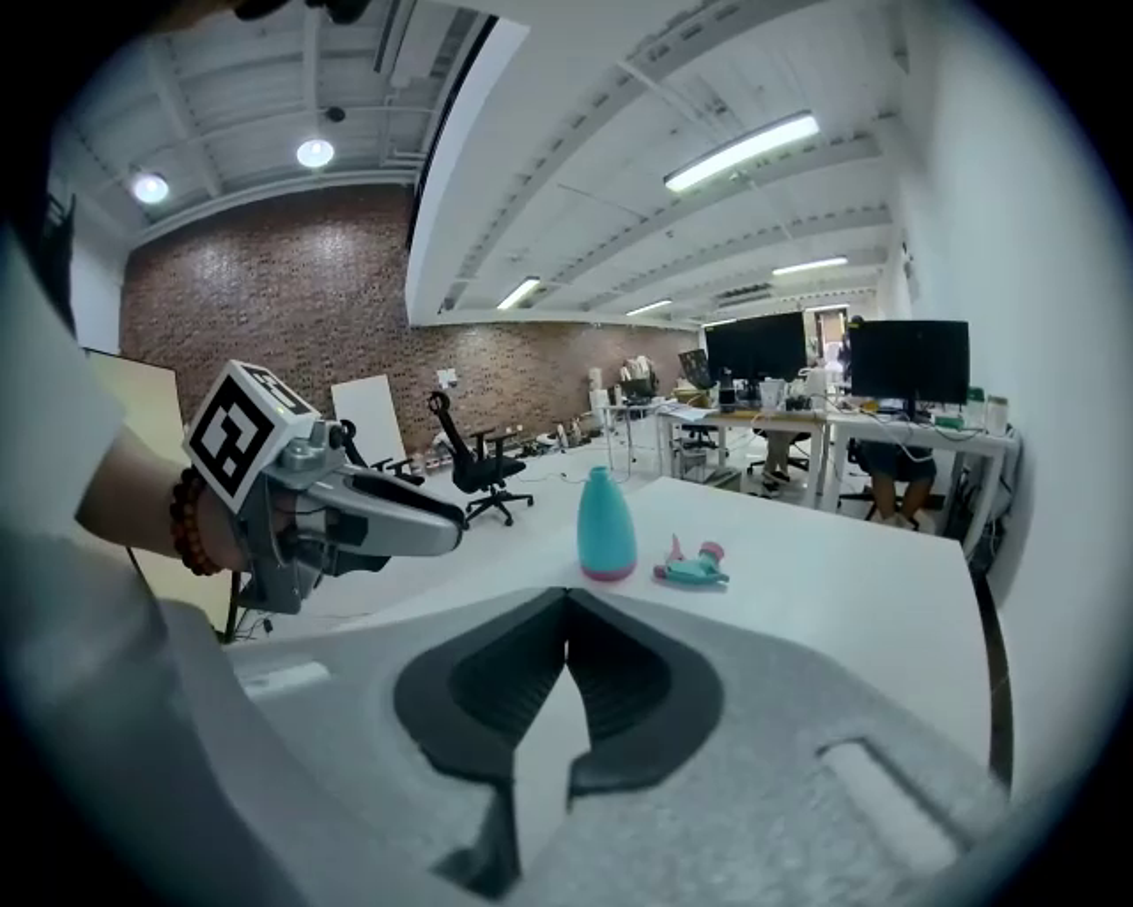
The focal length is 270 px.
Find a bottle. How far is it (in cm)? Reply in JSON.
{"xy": [608, 542], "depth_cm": 30.9}
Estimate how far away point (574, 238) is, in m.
2.75
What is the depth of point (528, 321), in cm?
469.3
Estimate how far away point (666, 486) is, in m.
0.57
